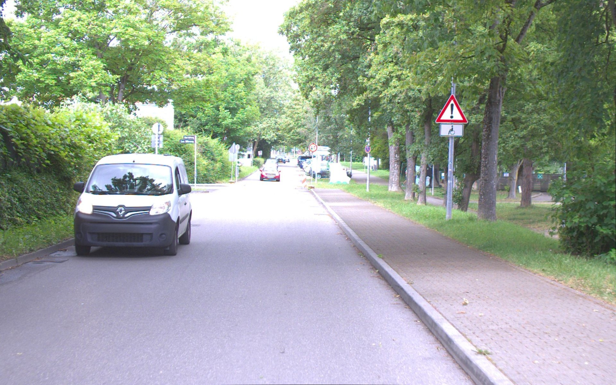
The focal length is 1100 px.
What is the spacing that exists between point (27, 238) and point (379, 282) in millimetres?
6278

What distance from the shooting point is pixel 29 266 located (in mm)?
17038

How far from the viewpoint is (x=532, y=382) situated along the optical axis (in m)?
7.40

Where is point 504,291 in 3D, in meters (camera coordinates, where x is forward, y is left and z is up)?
(12.95, -2.34, -1.20)

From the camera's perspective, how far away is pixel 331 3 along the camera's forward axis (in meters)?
41.1

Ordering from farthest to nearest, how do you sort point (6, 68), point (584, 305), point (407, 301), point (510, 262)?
1. point (510, 262)
2. point (6, 68)
3. point (407, 301)
4. point (584, 305)

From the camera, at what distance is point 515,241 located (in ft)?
68.1

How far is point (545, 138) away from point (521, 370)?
27.2m

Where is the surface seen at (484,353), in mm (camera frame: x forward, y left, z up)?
(8582, -1396, -1275)

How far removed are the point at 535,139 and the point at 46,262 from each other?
20214mm

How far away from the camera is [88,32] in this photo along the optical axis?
187 ft

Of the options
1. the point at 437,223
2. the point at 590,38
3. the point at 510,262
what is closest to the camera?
the point at 510,262

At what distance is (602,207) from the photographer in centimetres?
1663

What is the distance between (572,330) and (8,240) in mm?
10828

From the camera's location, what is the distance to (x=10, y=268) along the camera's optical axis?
16.0m

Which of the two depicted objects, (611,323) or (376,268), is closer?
(611,323)

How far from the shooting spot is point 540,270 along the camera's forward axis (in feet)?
50.0

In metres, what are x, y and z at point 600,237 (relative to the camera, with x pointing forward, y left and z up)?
(17.60, -4.72, -0.77)

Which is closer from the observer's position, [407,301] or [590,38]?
[407,301]

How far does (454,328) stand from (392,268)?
6.13m

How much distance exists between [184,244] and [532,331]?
1069cm

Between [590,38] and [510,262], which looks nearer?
[510,262]

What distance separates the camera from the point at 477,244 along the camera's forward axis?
67.3ft
